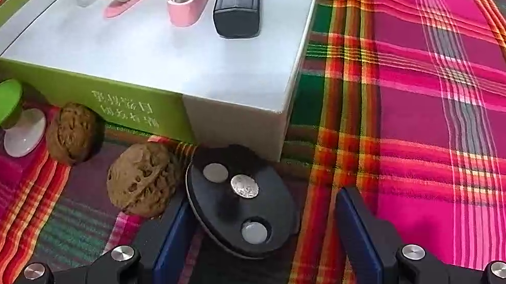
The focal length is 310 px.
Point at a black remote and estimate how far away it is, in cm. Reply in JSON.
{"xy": [236, 16], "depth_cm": 17.3}
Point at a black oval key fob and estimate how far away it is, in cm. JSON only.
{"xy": [239, 197], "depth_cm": 10.2}
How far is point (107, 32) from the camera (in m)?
0.198
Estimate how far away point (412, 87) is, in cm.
16.4
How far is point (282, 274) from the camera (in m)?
0.107
